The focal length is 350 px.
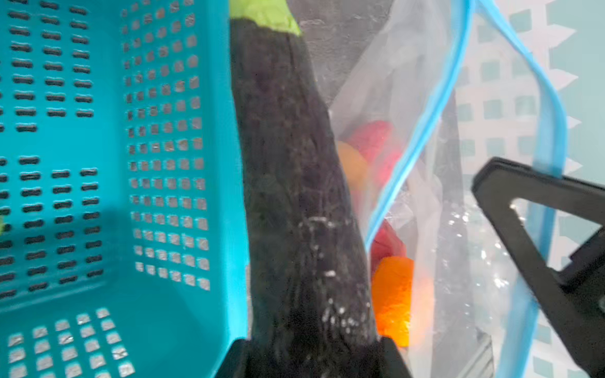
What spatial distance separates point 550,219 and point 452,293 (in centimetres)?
47.6

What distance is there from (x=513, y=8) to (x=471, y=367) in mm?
565

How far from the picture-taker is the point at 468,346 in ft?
2.011

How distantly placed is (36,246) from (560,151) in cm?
28.1

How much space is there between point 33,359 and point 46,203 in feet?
0.271

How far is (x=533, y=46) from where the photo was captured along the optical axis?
513 mm

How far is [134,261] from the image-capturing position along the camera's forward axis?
9.56 inches

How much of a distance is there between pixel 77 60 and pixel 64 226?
3.96 inches

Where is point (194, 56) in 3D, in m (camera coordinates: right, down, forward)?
(-0.059, -0.068, 0.186)

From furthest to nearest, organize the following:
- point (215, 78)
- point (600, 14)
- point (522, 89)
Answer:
1. point (522, 89)
2. point (600, 14)
3. point (215, 78)

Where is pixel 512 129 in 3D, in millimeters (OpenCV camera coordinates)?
(344, -92, 560)

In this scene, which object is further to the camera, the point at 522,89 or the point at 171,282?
the point at 522,89

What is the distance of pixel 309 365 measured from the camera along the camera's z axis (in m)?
0.069

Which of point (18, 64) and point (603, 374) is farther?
point (18, 64)

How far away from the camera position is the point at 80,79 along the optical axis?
22.5 cm

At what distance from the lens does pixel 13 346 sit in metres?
0.194

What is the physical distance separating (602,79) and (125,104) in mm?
587

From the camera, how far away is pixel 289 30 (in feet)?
0.249

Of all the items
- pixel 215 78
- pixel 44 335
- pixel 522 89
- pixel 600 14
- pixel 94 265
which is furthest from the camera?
pixel 522 89

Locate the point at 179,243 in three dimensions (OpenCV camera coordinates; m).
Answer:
(-0.073, 0.030, 0.210)

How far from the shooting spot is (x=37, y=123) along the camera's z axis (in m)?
0.212

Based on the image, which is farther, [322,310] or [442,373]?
[442,373]

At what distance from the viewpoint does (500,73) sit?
1.815 ft
